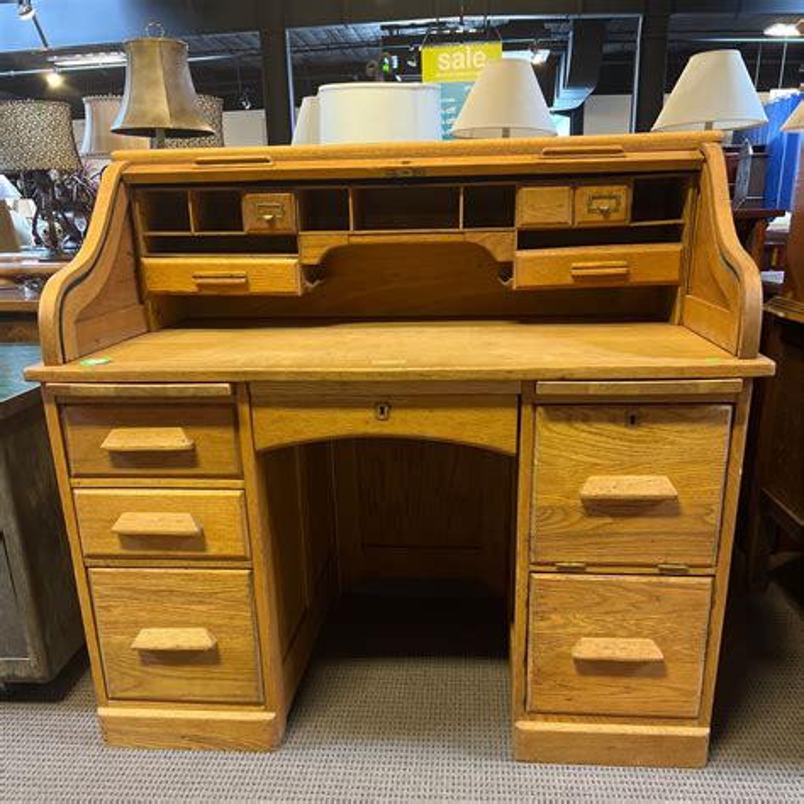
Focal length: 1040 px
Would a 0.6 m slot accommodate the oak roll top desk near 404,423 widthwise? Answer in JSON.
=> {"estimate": false}
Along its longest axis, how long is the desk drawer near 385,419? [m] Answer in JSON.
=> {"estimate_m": 0.49}
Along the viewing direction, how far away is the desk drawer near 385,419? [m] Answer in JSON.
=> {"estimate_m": 1.96}
